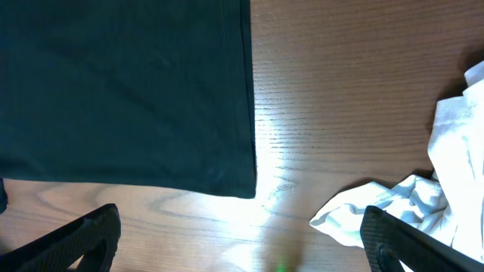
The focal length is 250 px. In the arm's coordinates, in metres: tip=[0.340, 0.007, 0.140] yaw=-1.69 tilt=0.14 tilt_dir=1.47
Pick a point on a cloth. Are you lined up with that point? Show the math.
Cloth: at (437, 206)
Spot straight below the gripper: (264, 104)
Offset right in the picture ≈ 0.167 m
Offset up in the picture ≈ -0.085 m
Picture right, in the arm's axes = (cos(yaw), sin(yaw)) = (cos(-1.69), sin(-1.69)) = (-0.119, -0.993)
Picture up, in the arm's axes = (-sin(yaw), cos(yaw)) = (0.993, -0.119)
Move = offset right × picture right + offset up × picture up = 0.167 × (-0.119, -0.993) + (-0.085) × (0.993, -0.119) = (-0.104, -0.156) m
New position = tip + move = (0.340, 0.007) + (-0.104, -0.156) = (0.236, -0.149) m
Distance to move = √((-0.104)² + (-0.156)²) = 0.187 m
Lined up (within 0.02 m)? 0.187 ≥ 0.02, so no
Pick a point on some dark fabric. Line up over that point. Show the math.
Dark fabric: at (126, 88)
Spot straight below the gripper: (264, 104)
Offset right in the picture ≈ -0.141 m
Offset up in the picture ≈ 0.010 m
Picture right, in the arm's axes = (cos(yaw), sin(yaw)) = (cos(-1.69), sin(-1.69)) = (-0.119, -0.993)
Picture up, in the arm's axes = (-sin(yaw), cos(yaw)) = (0.993, -0.119)
Move = offset right × picture right + offset up × picture up = -0.141 × (-0.119, -0.993) + 0.010 × (0.993, -0.119) = (0.027, 0.139) m
New position = tip + move = (0.340, 0.007) + (0.027, 0.139) = (0.367, 0.146) m
Distance to move = √(0.027² + 0.139²) = 0.142 m
Lined up before moving (within 0.02 m)? 0.142 ≥ 0.02, so no
